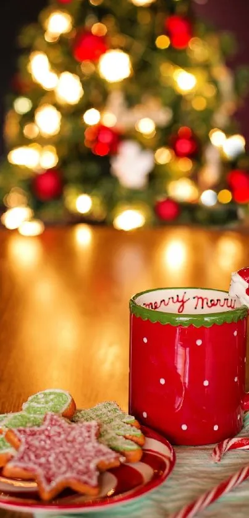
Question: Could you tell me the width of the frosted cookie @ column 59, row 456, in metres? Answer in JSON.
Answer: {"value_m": 0.070}

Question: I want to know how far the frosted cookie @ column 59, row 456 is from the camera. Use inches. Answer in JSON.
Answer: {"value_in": 27.0}

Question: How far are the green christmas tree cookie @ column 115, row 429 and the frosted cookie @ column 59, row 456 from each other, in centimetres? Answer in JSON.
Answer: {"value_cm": 5.7}

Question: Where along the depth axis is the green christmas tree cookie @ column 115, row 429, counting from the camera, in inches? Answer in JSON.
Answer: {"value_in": 28.6}

